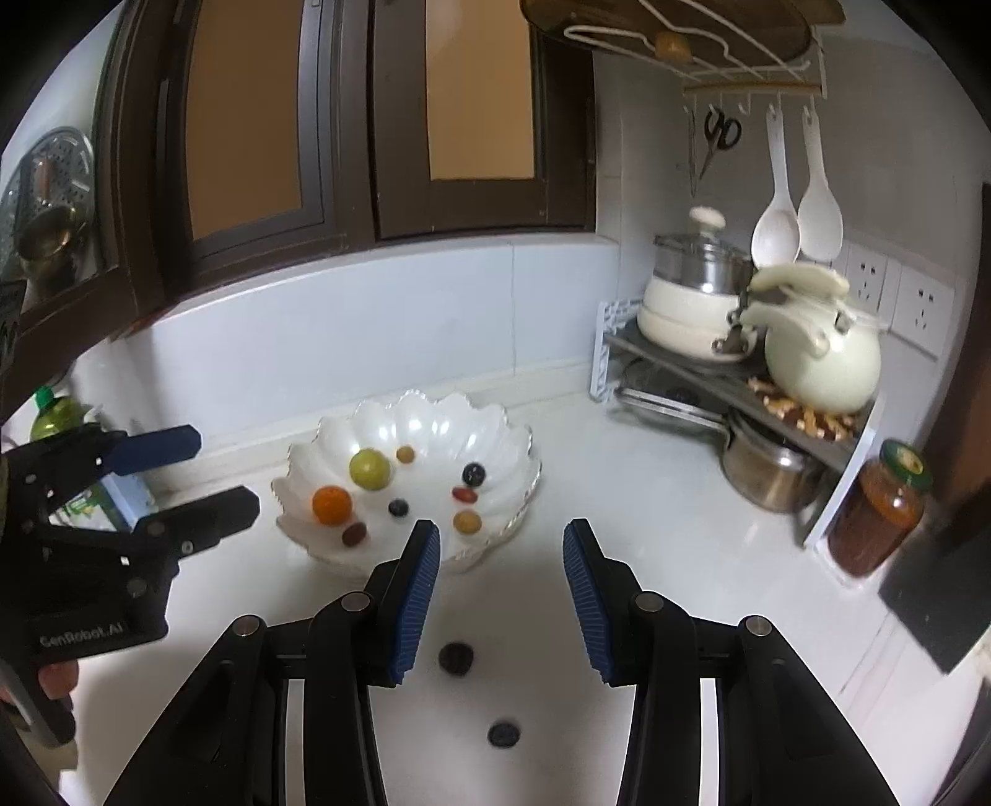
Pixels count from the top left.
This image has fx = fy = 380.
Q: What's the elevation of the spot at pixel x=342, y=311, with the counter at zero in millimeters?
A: ~189 millimetres
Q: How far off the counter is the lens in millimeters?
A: ~305 millimetres
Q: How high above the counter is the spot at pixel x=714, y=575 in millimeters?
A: ~0 millimetres
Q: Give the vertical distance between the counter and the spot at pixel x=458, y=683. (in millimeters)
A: ~0 millimetres
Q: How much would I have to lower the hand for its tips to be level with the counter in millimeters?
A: ~204 millimetres
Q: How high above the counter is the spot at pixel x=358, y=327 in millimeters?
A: ~164 millimetres
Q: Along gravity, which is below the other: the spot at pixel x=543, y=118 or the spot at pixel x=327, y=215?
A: the spot at pixel x=327, y=215
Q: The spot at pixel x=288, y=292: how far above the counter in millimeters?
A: ~230 millimetres
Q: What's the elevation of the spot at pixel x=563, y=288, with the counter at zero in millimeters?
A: ~177 millimetres
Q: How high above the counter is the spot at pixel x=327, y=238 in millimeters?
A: ~281 millimetres
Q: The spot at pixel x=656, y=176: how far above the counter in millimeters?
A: ~369 millimetres
